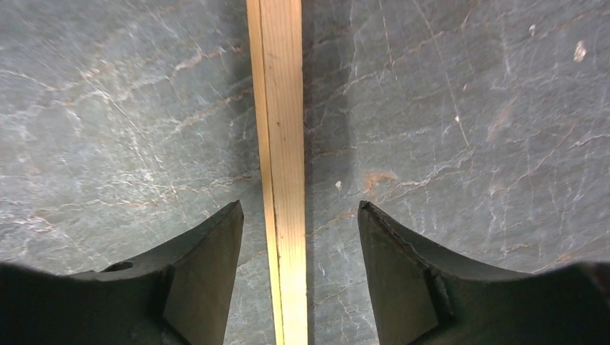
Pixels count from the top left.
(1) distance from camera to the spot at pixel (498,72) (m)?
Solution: I'd say 0.159 metres.
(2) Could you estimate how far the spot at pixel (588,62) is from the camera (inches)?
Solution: 6.5 inches, roughly.
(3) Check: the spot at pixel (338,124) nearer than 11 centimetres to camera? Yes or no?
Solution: No.
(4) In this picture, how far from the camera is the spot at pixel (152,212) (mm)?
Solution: 159 millimetres or so.
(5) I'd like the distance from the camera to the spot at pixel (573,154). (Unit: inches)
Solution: Approximately 7.5 inches.
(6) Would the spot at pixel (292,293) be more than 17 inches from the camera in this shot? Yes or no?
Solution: No.
